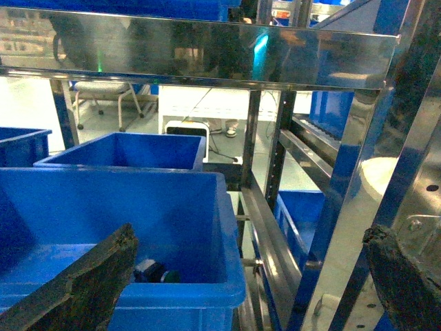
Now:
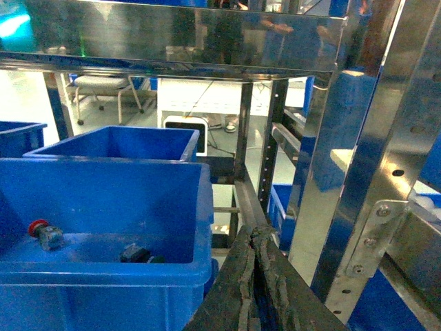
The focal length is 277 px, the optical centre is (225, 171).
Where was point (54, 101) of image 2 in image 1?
[59, 107]
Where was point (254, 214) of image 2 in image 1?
[265, 223]
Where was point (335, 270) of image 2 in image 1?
[362, 285]
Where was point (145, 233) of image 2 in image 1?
[157, 244]
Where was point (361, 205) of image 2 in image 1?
[392, 220]
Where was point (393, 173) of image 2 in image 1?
[427, 188]
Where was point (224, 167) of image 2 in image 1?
[230, 174]
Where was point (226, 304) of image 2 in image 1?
on the gripper
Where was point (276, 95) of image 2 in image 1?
[284, 102]
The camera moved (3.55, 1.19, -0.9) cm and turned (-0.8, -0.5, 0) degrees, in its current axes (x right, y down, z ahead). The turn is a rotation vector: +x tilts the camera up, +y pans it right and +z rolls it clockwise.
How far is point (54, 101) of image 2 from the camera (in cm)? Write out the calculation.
Match in image 1: (59, 107)
Lens distortion: small
Without the rotation = (59, 107) rotated by (0.8, 0.5, 0) degrees = (62, 103)
Shift in x = 62 - 54 = 8 px, too small to triangulate
Depth by eye ~ 96.5 cm
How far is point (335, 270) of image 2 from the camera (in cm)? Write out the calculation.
Match in image 1: (362, 285)
Lens distortion: small
Without the rotation = (362, 285) rotated by (0.8, 0.5, 0) degrees = (364, 281)
Shift in x = 364 - 335 = 29 px
Pixels from centre = 364 - 225 = 139 px
Depth = (focal length * move right - pixels from centre * move ahead) / shift = (277 * 3.55 - 139 * (-0.9)) / 29 = (983.35 - (-125.1)) / 29 = 1108.45 / 29 = 38.2 cm
